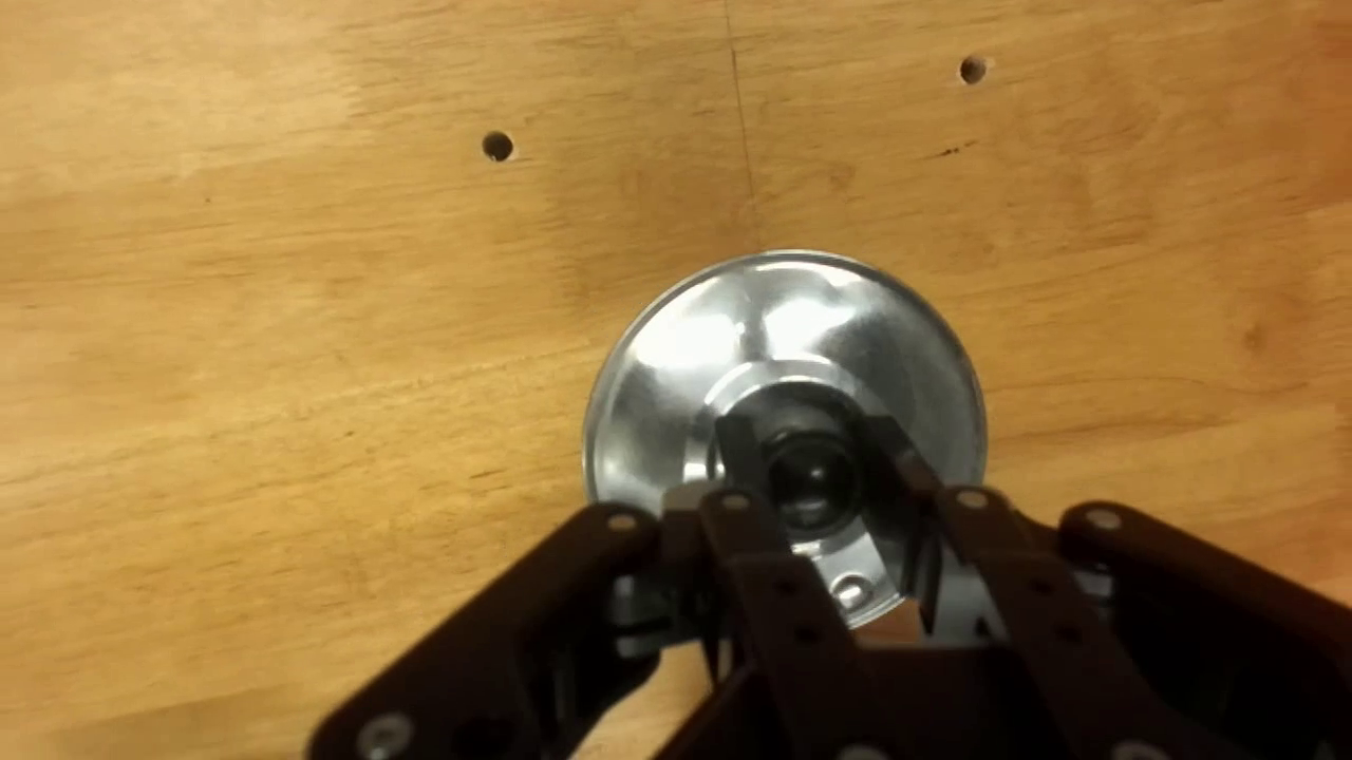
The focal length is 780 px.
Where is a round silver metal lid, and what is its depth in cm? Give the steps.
Location: (786, 318)
Edges: (592, 393), (966, 357)
Size in pixels = √((966 - 592)² + (393 - 357)²) = 376 px
Physical size ≈ 8.5 cm
Distance = focal length · physical size / size in pixels = 780 · 8.5 / 376 = 17.6 cm
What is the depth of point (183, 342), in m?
0.249
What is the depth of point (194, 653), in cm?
27.3
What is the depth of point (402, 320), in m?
0.254
